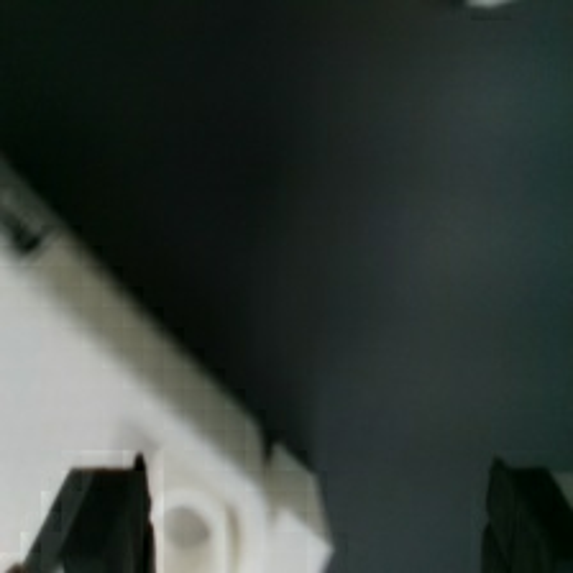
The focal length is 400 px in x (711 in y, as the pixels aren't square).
**The spot at pixel (341,285) — depth? I need it in centimeters. Digits only.**
16.4

**What's the length of the vector from the spot at pixel (428,507) to the spot at pixel (37,461)? I need it in centimeters. Digits only.**
16.2

**Can you tell how far the spot at pixel (474,474) is from the camera? I need it in centimeters. Digits only.**
18.6

**What's the length of the vector from the spot at pixel (272,418) to the spot at pixel (474,474)? I need it in centimeters. Digits only.**
9.6

**Quick one: depth of the spot at pixel (37,461)? I need it in centimeters. Digits only.**
15.3

**How far does the spot at pixel (382,523) sit from the spot at pixel (341,285)? I need it in centimeters. Digits only.**
6.6

